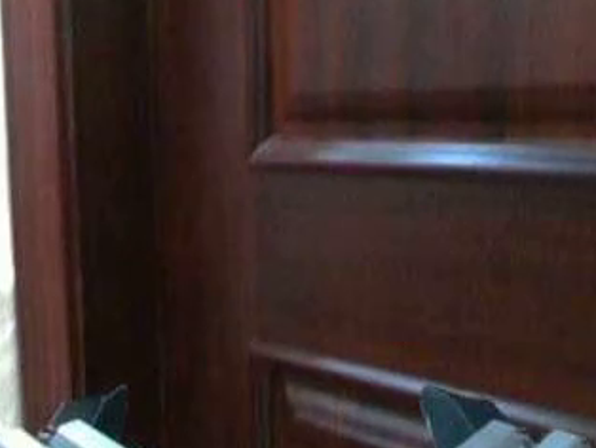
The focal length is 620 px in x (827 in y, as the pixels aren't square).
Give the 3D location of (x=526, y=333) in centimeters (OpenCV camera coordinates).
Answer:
(15.7, 5.6, 45.0)

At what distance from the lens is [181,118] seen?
0.598 meters

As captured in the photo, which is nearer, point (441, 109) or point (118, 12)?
point (441, 109)

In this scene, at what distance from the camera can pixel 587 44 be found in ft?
1.354

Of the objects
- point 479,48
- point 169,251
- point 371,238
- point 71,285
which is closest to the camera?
point 479,48

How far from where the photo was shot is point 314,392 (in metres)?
0.548

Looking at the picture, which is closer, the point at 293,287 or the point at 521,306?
the point at 521,306

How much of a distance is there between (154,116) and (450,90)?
297 mm

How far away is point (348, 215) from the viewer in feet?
1.690

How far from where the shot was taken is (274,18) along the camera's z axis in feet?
1.756

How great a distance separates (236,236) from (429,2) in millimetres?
232

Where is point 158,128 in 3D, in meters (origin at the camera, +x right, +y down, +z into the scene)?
(-0.142, -0.073, 0.613)

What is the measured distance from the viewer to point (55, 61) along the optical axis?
0.525m

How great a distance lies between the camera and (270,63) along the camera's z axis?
1.780 ft

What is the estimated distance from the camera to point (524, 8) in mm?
430

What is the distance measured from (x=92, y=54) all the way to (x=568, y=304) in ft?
1.365

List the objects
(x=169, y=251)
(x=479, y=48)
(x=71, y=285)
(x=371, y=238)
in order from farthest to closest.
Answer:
(x=169, y=251), (x=71, y=285), (x=371, y=238), (x=479, y=48)

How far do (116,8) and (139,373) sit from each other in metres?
0.270

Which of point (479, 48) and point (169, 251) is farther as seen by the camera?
point (169, 251)

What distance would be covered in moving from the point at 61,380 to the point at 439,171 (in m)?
0.360

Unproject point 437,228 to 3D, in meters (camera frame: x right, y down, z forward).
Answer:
(0.103, 0.002, 0.477)

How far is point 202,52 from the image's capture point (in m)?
0.578

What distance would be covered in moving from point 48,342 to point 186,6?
27.0cm
